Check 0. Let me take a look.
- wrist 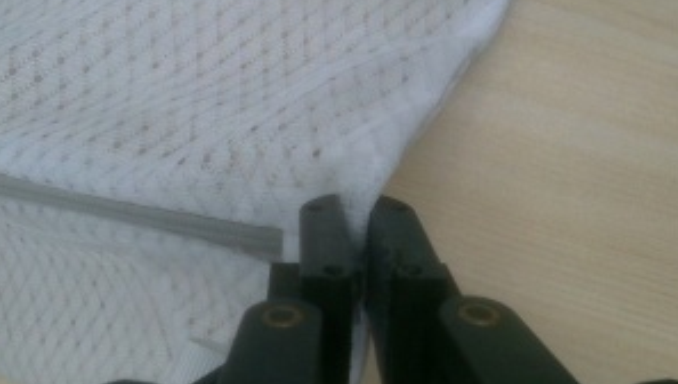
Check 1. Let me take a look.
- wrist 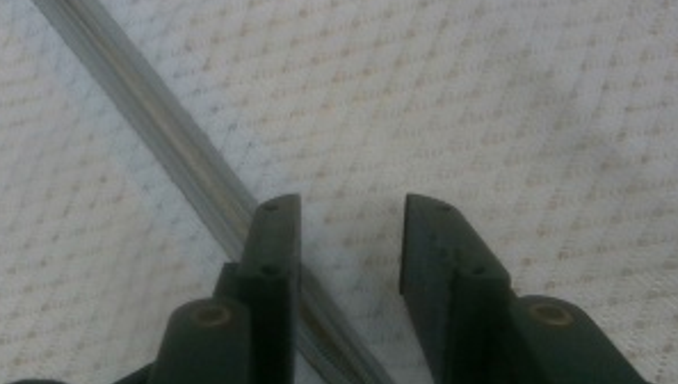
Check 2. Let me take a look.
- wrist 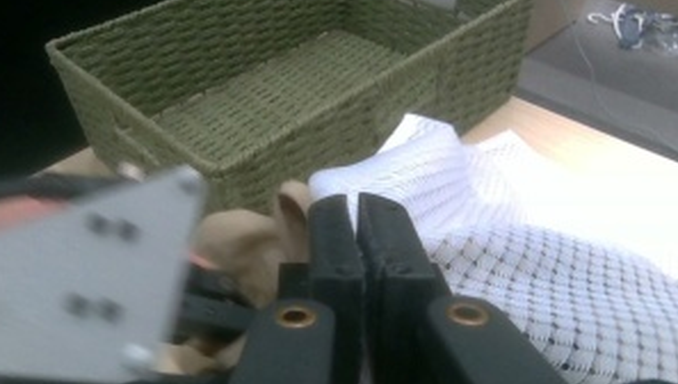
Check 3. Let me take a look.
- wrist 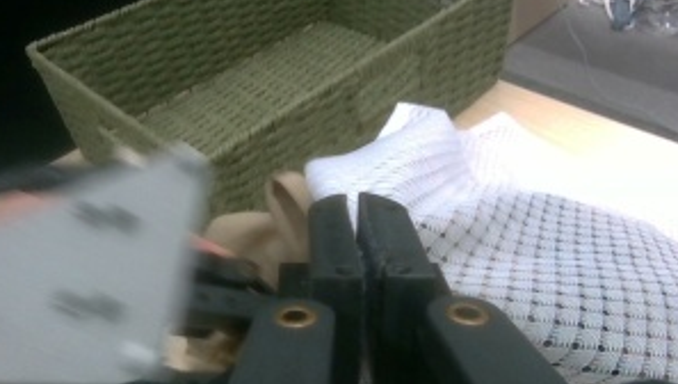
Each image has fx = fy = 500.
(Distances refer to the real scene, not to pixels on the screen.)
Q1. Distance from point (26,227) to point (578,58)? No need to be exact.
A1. 74 inches

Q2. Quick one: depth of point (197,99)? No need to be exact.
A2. 21 inches

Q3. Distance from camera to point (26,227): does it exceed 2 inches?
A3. yes

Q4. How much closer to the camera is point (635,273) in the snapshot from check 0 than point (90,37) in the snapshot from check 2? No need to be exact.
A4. 11 inches

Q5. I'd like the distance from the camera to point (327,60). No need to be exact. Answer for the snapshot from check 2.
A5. 24 inches

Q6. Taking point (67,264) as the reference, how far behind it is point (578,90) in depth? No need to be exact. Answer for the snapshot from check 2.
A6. 61 inches

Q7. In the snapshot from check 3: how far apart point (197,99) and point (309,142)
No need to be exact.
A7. 9 inches

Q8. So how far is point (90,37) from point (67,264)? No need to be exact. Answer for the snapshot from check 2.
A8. 15 inches

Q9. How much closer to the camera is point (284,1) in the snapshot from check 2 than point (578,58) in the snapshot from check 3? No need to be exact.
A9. 45 inches

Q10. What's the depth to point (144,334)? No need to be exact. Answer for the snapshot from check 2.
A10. 5 inches

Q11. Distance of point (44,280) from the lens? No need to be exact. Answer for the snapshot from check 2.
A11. 4 inches

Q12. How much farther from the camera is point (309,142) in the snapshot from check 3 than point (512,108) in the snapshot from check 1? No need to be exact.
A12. 9 inches

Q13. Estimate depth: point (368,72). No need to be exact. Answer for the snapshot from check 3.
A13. 14 inches

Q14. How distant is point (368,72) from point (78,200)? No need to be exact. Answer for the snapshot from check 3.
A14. 11 inches

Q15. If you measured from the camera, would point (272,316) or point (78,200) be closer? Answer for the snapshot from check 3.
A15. point (272,316)

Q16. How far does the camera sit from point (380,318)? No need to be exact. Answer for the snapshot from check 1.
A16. 5 inches

